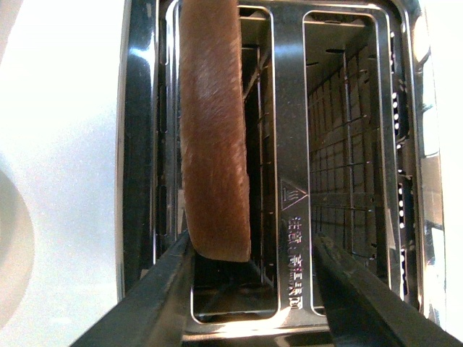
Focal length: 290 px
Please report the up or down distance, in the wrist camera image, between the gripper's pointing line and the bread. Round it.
up by 0.04m
